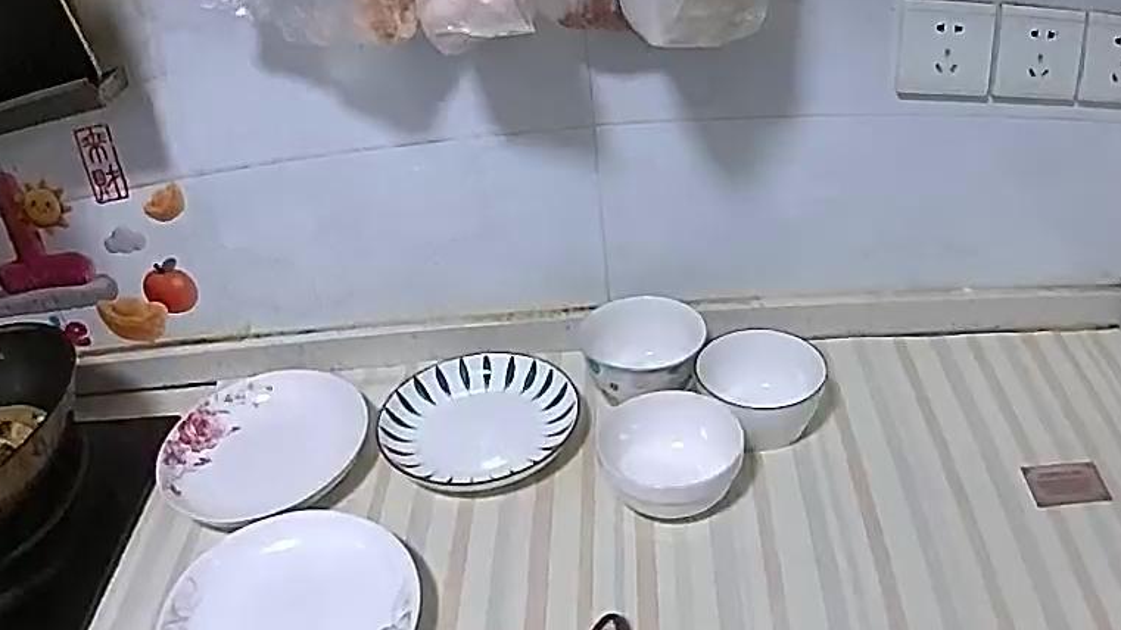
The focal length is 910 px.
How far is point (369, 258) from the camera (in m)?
0.83
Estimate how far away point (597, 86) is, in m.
0.72
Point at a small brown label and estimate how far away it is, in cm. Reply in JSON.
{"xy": [1068, 483], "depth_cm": 69.7}
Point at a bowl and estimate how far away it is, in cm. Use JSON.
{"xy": [666, 449], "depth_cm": 72.9}
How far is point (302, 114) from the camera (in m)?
0.74
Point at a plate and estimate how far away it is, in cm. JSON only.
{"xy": [282, 623], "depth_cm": 65.4}
